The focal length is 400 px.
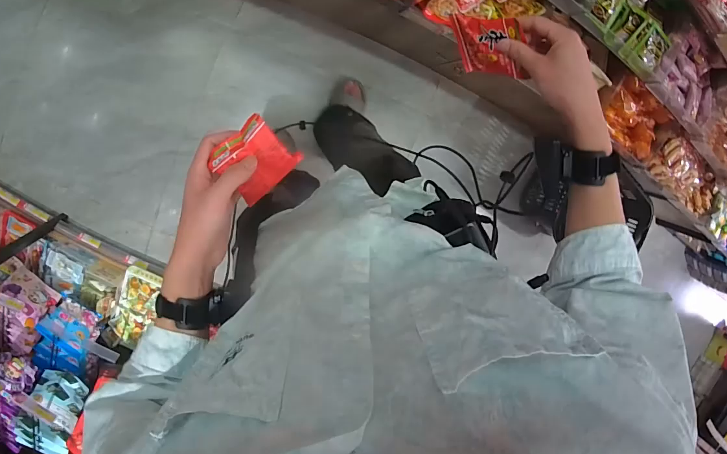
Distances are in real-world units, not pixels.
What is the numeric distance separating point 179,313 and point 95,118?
48.53 inches

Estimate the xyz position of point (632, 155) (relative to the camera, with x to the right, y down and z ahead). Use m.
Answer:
(0.823, -0.185, 0.993)

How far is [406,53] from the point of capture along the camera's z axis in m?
1.39

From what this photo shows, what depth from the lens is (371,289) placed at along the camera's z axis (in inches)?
15.14

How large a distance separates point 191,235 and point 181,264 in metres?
0.03

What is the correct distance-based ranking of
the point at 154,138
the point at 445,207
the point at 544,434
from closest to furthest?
the point at 544,434 → the point at 445,207 → the point at 154,138

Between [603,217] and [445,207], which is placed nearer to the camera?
[603,217]

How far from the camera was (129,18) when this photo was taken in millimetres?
1108

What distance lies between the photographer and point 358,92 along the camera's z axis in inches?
50.59

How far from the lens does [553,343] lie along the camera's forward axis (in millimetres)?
260

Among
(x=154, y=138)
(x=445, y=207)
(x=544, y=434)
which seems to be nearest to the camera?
(x=544, y=434)

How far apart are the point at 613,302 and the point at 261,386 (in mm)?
326

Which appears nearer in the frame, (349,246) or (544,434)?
(544,434)

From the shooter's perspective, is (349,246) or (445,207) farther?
(445,207)

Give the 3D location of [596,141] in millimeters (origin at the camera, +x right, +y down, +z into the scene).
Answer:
(246, -81, 359)

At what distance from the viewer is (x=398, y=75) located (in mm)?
1416

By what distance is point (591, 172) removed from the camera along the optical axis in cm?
37.0

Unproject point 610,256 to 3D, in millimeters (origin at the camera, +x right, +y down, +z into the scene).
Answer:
(258, 38, 360)

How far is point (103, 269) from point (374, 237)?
45.24 inches

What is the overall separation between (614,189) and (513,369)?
236 mm

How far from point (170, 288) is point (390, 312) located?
229 millimetres

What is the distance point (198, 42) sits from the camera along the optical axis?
1200 mm

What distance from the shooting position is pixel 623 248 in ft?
1.17
